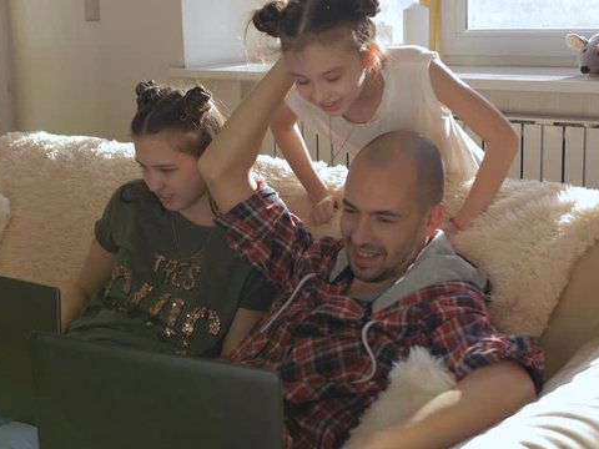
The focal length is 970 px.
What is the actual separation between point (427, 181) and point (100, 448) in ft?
2.41

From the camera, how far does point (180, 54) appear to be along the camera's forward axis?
316cm

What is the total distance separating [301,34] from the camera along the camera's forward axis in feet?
5.73

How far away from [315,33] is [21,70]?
2.20 meters

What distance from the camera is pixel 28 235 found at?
2.46 m

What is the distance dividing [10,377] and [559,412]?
0.83m

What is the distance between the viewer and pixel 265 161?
7.47ft

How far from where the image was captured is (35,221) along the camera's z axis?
246 centimetres

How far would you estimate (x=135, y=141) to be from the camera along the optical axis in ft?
6.25

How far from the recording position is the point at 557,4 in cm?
293

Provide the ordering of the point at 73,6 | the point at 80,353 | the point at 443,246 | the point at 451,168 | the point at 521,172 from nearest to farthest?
the point at 80,353 < the point at 443,246 < the point at 451,168 < the point at 521,172 < the point at 73,6

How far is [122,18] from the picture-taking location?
3.30m

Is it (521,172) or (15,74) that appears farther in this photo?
(15,74)

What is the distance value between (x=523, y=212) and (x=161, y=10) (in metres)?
1.74

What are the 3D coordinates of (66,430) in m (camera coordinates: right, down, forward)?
(-0.29, 0.25, 1.19)

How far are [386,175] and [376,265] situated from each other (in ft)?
0.49

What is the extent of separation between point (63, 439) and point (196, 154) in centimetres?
83

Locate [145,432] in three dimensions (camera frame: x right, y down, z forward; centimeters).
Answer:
(-18, 24, 112)

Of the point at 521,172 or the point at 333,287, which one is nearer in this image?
the point at 333,287

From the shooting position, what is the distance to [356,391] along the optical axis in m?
1.59

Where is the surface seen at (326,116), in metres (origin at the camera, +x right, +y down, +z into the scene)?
(0.06, -0.23, 2.09)

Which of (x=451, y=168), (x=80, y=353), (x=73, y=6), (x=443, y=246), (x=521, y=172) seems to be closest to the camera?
(x=80, y=353)

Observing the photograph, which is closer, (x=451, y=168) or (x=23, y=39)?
(x=451, y=168)
